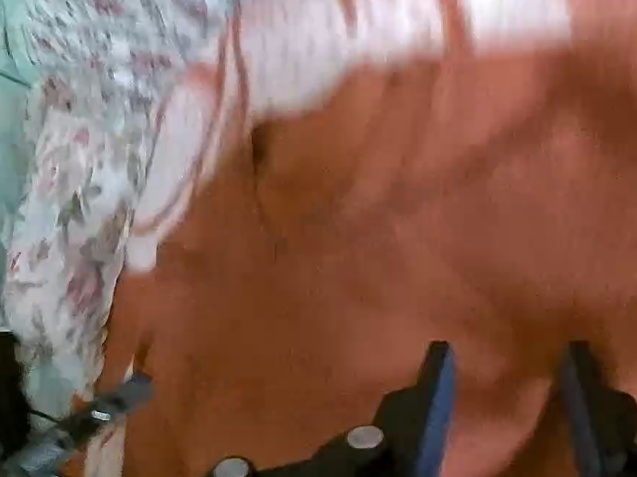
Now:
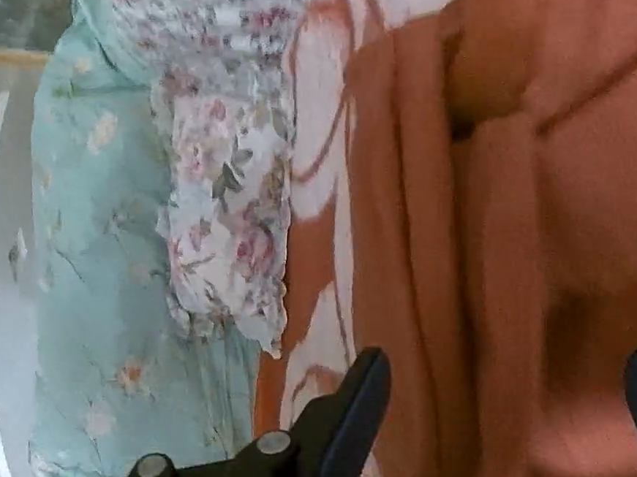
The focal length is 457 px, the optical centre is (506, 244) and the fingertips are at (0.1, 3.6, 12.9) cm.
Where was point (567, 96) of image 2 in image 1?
[361, 212]
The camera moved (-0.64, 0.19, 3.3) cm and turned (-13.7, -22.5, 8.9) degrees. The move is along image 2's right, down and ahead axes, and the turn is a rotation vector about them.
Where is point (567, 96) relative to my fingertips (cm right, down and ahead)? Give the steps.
Same point in image 1: (361, 212)
Lens distortion: too large to triangulate
Estimated depth ≈ 14.3 cm
Right of the camera ≈ 2.0 cm
Down from the camera ≈ -4.8 cm
From the fingertips = (right, down, depth) − fingertips = (2.0, -4.8, 14.3) − (0.1, 3.6, 12.9) = (1.9, -8.4, 1.4) cm
If I closed now, would that point be between the fingertips? no
